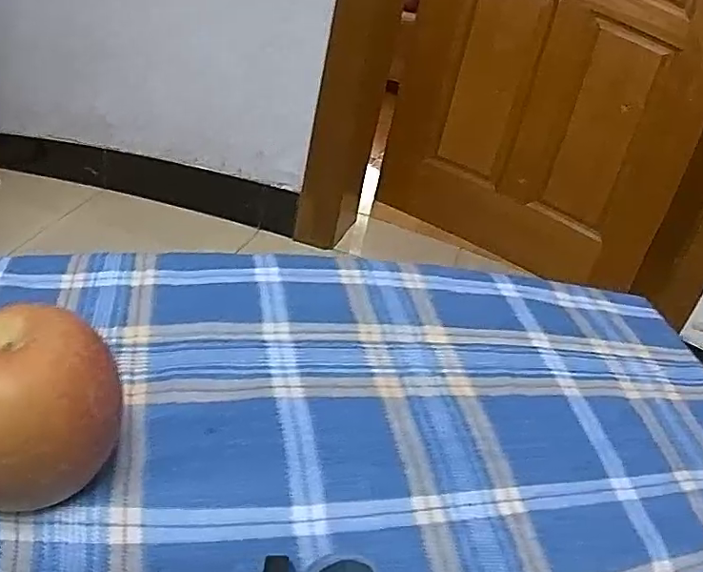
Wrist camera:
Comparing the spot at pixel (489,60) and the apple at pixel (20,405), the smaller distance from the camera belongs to the apple at pixel (20,405).
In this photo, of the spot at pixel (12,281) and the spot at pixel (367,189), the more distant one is the spot at pixel (367,189).
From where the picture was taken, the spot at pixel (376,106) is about 1.440 m away.
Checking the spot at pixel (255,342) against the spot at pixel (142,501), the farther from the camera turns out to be the spot at pixel (255,342).
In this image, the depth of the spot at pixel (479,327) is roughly 0.323 m.
